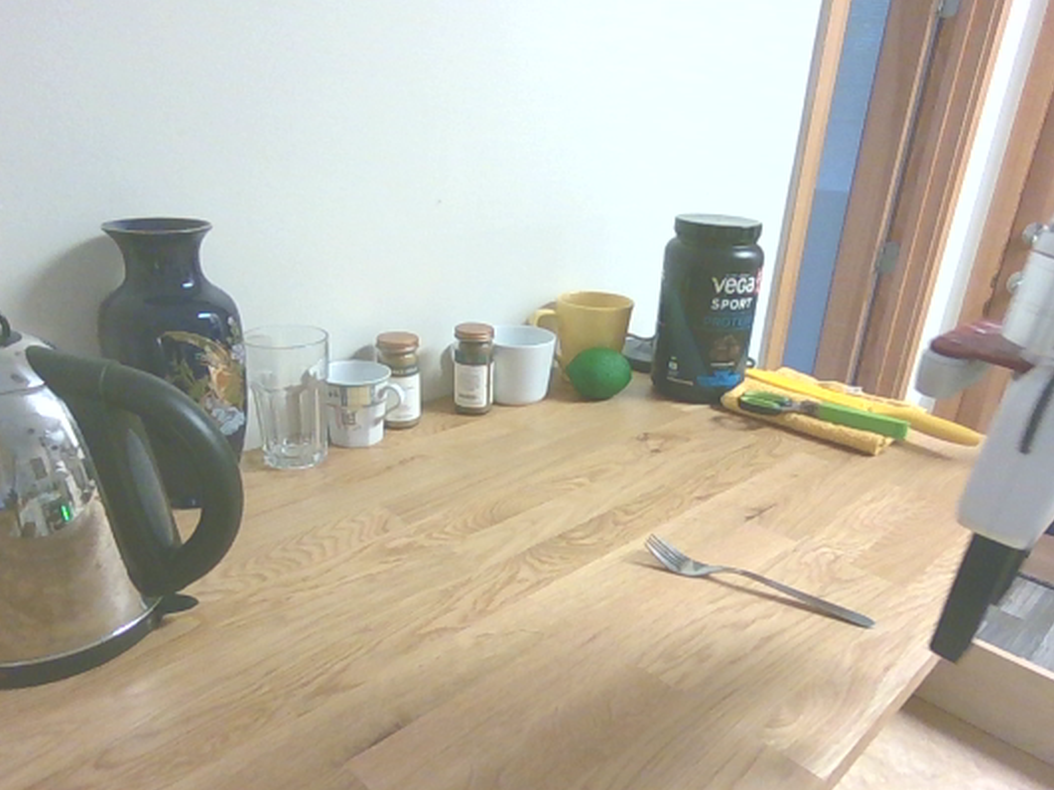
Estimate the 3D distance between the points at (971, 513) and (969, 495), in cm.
1.0
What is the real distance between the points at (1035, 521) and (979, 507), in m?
0.023
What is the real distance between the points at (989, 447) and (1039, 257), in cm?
11.1
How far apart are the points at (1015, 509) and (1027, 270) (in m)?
0.134
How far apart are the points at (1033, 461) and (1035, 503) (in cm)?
2.0
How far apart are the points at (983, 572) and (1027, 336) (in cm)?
12.9
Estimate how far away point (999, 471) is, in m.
0.370
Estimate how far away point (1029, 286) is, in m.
0.404
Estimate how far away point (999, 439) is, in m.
0.368
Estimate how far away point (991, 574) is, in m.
0.424
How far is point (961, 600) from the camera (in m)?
0.442
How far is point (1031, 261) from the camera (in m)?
0.406
